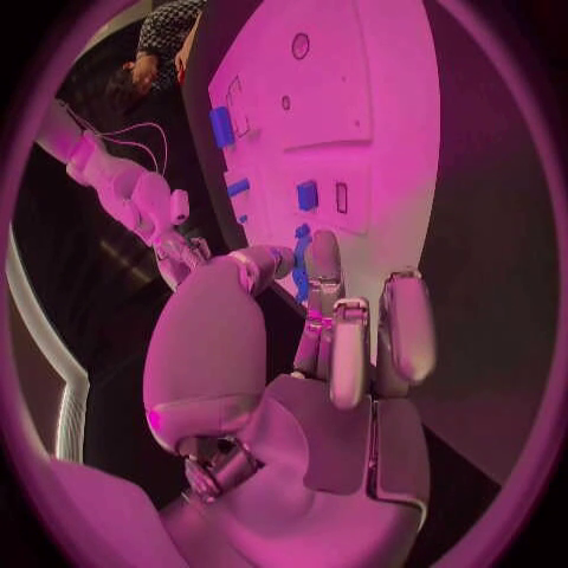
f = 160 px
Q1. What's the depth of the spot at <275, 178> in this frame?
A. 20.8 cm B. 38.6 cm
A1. A

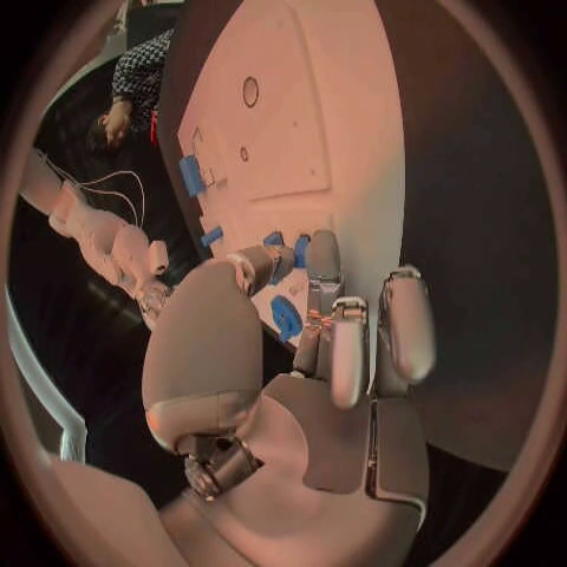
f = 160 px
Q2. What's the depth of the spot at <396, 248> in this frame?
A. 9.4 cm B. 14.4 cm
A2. A

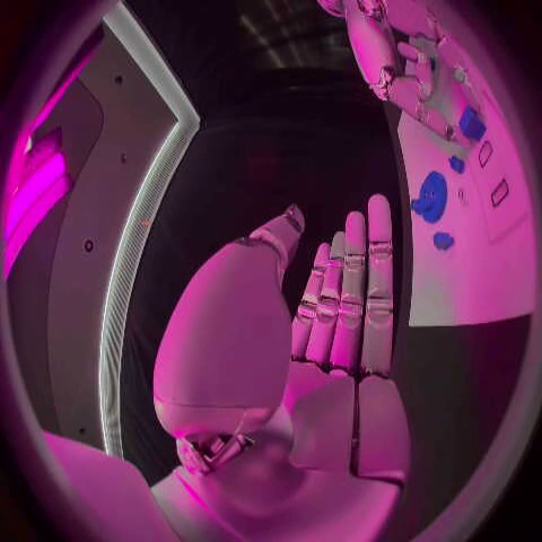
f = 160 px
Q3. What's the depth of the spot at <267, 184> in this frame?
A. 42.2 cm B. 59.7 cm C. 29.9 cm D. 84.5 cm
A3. D

